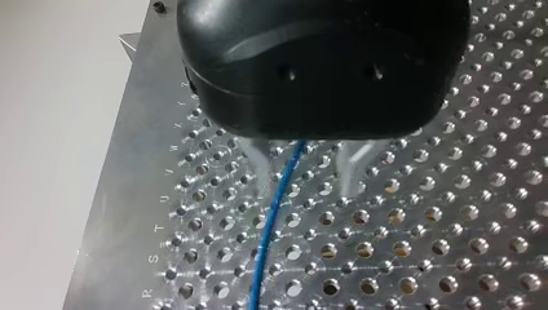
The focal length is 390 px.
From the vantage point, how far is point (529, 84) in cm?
26.4

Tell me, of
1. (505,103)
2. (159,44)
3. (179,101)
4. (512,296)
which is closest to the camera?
(512,296)

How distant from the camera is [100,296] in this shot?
0.739 ft

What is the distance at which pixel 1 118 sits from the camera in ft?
1.089

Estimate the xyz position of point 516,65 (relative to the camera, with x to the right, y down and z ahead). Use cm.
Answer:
(16.6, -6.8, 27.4)

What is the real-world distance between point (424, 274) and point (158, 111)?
213 millimetres

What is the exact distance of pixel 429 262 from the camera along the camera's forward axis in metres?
0.211

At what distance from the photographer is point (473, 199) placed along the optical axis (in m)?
0.226

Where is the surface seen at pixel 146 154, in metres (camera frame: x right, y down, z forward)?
(-0.092, -0.007, 0.276)

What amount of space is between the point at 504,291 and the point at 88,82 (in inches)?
13.51

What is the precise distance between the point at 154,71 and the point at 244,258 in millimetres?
180

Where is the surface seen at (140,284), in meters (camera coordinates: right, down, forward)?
(-0.078, 0.069, 0.226)

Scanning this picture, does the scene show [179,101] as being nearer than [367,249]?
No

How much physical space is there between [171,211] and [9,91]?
0.728ft

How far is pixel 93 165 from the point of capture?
0.287 metres

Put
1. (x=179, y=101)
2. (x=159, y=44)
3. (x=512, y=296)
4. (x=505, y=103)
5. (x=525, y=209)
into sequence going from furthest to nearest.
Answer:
(x=159, y=44), (x=179, y=101), (x=505, y=103), (x=525, y=209), (x=512, y=296)

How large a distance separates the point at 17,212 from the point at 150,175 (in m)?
0.098

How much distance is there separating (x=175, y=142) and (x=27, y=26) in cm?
26.7

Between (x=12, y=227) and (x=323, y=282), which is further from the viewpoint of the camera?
(x=12, y=227)

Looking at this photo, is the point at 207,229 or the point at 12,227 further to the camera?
the point at 12,227

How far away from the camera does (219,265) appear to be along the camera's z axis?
0.739 ft

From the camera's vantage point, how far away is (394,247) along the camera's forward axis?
218mm

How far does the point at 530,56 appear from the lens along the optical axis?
276 mm
